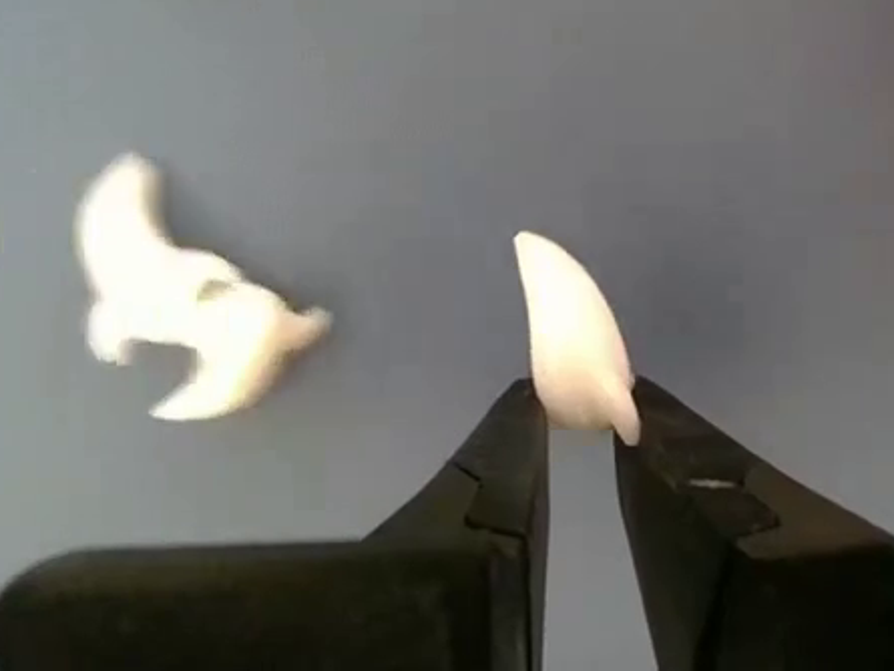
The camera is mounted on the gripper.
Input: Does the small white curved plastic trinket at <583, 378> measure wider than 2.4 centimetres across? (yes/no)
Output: no
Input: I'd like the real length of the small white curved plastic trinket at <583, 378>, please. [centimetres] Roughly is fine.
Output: 3 centimetres
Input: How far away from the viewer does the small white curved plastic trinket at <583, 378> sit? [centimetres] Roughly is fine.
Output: 10 centimetres
